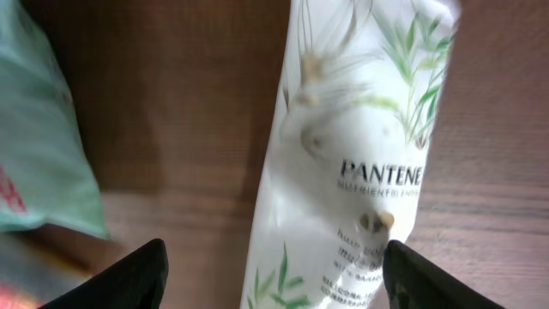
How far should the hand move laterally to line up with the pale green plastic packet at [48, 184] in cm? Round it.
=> Something like 9 cm to the left.
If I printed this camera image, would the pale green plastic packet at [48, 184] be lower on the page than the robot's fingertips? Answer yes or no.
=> No.
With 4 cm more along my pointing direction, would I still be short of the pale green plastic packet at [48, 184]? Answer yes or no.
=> No.
